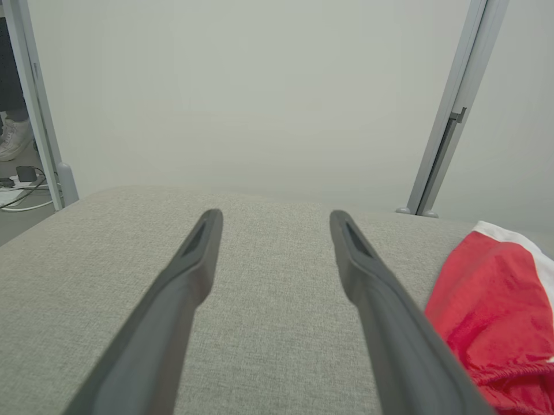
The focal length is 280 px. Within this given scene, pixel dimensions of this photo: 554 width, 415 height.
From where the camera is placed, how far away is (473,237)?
329mm

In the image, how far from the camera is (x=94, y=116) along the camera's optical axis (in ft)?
2.55

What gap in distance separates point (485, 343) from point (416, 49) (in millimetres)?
592

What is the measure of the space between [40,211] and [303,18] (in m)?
1.24

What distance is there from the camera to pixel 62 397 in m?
0.18

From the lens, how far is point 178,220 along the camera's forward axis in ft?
1.25

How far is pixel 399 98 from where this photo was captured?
2.046ft

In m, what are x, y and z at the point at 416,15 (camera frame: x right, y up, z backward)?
(0.286, 0.393, -0.545)

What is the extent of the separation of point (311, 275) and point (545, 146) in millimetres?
701

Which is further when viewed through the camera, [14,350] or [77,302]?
[77,302]

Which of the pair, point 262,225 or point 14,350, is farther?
point 262,225

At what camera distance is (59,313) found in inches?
9.46

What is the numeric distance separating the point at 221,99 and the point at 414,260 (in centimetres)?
57.9

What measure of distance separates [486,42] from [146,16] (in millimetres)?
745

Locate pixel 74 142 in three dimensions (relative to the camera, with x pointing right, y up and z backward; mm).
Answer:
(-593, 193, -830)

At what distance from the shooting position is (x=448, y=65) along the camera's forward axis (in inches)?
22.70

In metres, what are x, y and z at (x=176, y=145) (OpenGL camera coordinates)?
(-0.272, 0.171, -0.775)

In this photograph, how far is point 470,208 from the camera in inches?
28.25

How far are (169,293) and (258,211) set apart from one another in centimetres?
35.2

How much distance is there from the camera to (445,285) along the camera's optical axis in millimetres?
271

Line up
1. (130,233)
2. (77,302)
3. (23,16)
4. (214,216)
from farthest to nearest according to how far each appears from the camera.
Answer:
(23,16) > (130,233) > (77,302) > (214,216)

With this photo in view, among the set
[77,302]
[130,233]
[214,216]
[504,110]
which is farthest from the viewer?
[504,110]

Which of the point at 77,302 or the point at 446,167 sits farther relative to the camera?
the point at 446,167
